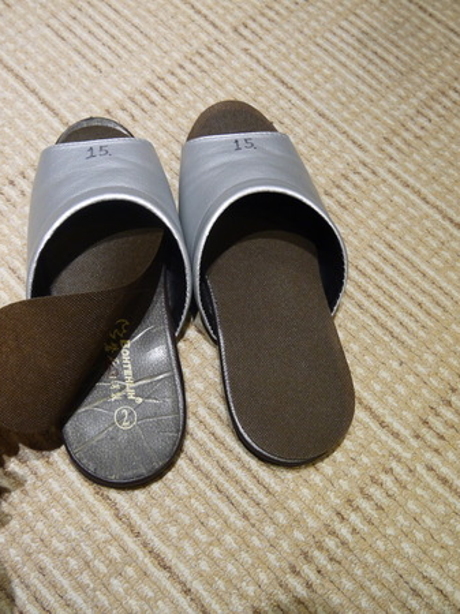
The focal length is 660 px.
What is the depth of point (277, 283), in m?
0.42
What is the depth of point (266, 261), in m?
0.42
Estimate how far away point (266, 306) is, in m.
0.42
